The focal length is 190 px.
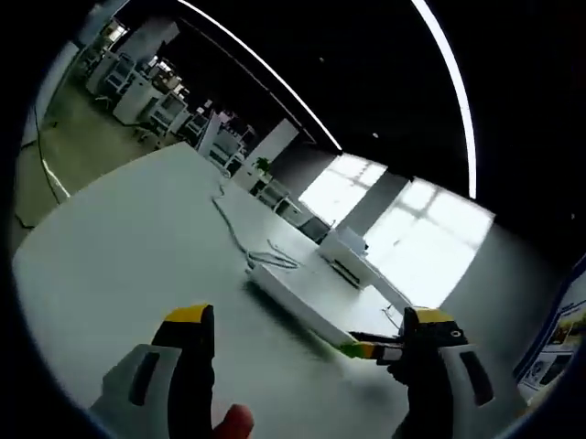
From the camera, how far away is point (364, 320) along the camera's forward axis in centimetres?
61.7

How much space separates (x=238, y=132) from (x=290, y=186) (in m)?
2.639

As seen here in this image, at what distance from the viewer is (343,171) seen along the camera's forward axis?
14.800 feet

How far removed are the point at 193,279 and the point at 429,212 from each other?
3217 millimetres

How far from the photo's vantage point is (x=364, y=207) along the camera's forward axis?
11.432 ft

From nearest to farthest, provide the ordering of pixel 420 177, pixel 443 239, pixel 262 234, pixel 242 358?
pixel 242 358
pixel 262 234
pixel 443 239
pixel 420 177

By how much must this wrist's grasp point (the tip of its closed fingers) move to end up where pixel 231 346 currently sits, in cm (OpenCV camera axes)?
(-7.7, 8.4, 3.6)

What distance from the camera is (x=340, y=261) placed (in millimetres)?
1177

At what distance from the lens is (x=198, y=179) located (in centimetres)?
53.5

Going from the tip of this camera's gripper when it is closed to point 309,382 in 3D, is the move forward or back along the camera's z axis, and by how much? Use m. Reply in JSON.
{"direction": "forward", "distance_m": 0.055}

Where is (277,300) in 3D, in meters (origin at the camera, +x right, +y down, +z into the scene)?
(-0.045, 0.128, 0.285)

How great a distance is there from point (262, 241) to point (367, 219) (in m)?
3.020

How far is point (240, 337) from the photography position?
181 millimetres

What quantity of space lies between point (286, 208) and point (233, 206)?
313.1cm

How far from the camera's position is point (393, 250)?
9.013 ft

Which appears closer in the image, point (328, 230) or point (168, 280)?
point (168, 280)

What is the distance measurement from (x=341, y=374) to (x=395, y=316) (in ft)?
4.244

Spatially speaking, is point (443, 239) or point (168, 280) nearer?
point (168, 280)

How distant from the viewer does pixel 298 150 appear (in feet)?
21.880

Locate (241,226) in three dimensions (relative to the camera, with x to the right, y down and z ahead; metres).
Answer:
(-0.181, 0.019, 0.519)

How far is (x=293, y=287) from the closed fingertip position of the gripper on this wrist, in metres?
0.331

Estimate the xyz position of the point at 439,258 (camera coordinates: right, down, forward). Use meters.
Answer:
(1.886, 0.545, 2.194)

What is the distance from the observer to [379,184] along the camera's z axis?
355.0cm

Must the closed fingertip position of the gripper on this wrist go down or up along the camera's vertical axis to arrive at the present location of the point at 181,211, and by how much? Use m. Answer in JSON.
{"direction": "up", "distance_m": 0.065}

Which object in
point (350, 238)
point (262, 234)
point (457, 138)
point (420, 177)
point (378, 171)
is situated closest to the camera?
point (262, 234)

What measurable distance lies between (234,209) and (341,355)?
1.691ft

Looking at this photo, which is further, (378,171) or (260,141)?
(260,141)
